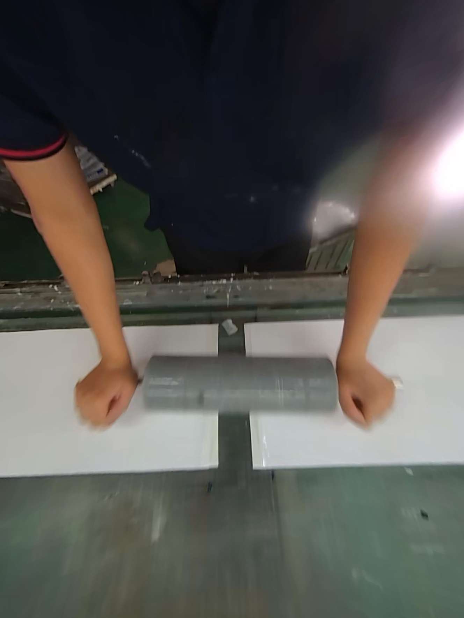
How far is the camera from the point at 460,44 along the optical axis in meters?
0.247

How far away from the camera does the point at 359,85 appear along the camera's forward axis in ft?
1.109

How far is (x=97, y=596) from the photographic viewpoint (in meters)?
0.363

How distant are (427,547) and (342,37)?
2.585 ft

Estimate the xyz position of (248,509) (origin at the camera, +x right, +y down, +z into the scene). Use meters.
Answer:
(0.029, 0.355, 0.421)

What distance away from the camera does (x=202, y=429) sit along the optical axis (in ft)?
1.602

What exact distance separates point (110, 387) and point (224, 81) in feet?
1.899

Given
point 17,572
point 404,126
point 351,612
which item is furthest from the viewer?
point 17,572

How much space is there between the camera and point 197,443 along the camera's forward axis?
477 mm

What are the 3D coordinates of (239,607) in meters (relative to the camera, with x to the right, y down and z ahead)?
(0.011, 0.442, 0.353)

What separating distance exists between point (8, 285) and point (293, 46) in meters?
0.897

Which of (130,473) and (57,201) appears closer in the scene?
(57,201)

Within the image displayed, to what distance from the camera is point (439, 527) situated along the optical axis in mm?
401

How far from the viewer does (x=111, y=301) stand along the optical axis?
0.449m

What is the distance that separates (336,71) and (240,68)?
15.9cm

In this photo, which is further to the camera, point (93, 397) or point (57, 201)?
point (93, 397)

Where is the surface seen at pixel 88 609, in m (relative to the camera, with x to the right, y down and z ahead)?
(-0.213, 0.447, 0.354)

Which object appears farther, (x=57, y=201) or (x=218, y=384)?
(x=218, y=384)

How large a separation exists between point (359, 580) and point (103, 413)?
48.6cm

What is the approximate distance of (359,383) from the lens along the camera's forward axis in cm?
42.5

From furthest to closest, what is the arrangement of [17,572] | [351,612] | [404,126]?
[17,572], [351,612], [404,126]

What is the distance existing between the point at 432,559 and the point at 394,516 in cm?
6.7

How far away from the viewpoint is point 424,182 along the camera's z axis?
28.8 centimetres
